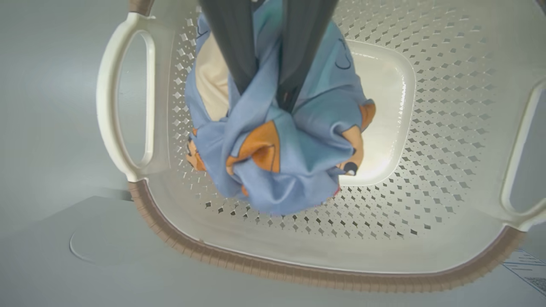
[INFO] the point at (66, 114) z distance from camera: 36.6 cm
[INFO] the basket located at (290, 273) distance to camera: 15.3 cm
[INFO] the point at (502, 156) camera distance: 16.2 cm
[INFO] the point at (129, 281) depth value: 18.7 cm
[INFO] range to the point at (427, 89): 23.2 cm
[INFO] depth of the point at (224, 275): 20.6 cm
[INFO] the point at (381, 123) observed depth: 25.4 cm
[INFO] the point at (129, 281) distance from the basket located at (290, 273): 15.4 cm
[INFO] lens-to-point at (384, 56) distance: 23.9 cm
